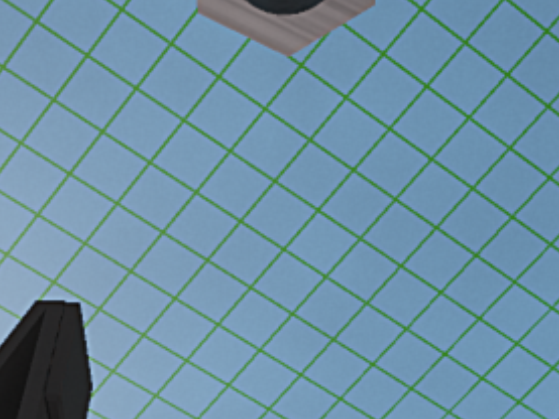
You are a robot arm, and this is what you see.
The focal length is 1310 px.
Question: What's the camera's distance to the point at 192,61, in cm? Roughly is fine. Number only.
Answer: 26

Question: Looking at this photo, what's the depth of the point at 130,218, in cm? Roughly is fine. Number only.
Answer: 27

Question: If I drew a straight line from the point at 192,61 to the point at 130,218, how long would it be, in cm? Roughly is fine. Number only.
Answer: 4

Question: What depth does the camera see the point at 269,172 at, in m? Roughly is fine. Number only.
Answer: 0.27

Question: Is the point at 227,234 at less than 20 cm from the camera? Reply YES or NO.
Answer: NO

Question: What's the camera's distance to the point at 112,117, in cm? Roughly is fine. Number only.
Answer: 26

